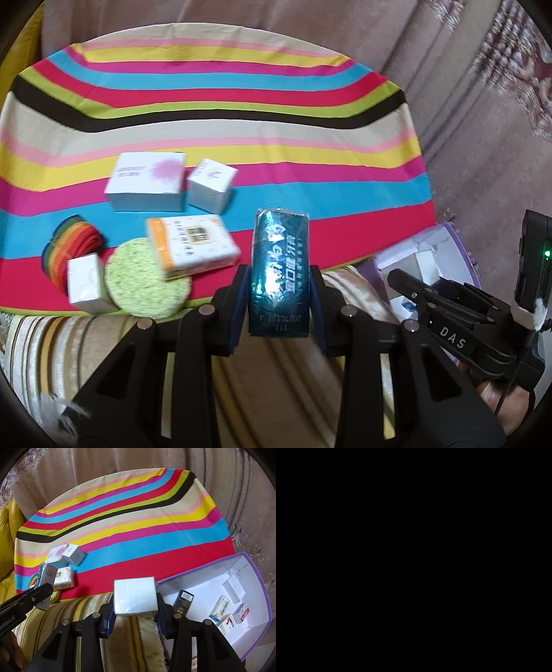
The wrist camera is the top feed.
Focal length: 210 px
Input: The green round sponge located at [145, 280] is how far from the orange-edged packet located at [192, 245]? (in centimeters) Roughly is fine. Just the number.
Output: 5
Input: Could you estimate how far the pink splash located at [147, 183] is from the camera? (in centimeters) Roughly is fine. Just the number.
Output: 19
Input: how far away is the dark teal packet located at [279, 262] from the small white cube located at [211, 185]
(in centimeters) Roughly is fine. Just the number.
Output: 13
